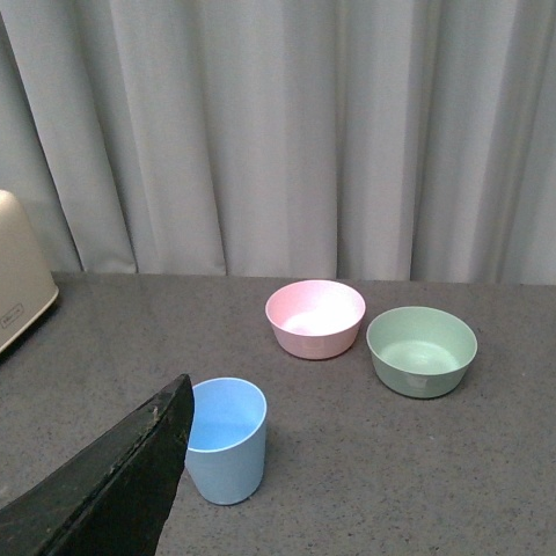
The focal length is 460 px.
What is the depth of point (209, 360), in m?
0.542
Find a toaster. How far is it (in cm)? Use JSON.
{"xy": [8, 283], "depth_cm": 54.6}
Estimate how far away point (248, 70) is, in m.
0.562
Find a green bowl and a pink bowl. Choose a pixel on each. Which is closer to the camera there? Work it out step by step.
Green bowl: at (423, 346), depth: about 55.0 cm
Pink bowl: at (315, 315), depth: about 61.1 cm
Depths: 55.0 < 61.1
Closer to the camera: green bowl
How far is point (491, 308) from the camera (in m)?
0.640
